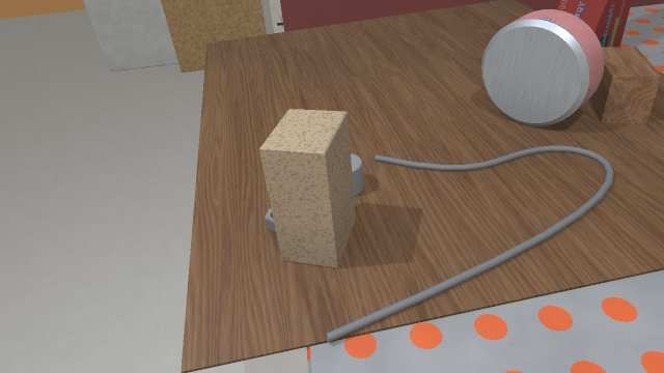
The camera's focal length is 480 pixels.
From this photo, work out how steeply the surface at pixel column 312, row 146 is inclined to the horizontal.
2 deg
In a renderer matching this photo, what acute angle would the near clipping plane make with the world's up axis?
35 deg
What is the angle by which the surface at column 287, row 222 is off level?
90 deg
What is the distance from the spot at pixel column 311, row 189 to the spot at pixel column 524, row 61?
21.8cm
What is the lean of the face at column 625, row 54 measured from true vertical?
90 deg
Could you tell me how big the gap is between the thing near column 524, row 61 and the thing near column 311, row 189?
17.4cm
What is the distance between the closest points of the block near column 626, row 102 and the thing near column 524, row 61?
0.9cm
